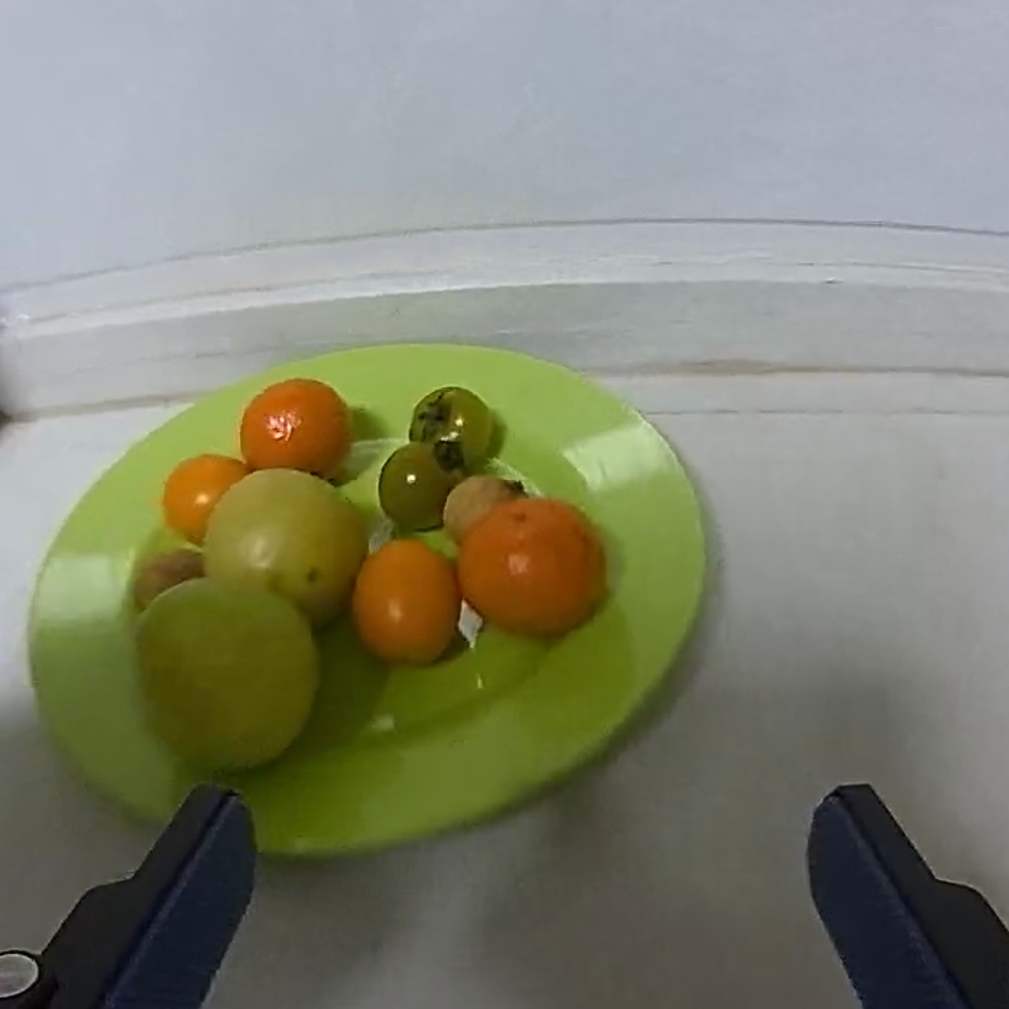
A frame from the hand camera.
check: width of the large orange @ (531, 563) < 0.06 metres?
Yes
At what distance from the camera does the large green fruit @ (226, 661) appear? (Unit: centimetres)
20.6
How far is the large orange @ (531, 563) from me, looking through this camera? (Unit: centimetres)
24.2
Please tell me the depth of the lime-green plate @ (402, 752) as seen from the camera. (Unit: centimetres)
22.8
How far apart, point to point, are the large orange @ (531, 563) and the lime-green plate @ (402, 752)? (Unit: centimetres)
6.1
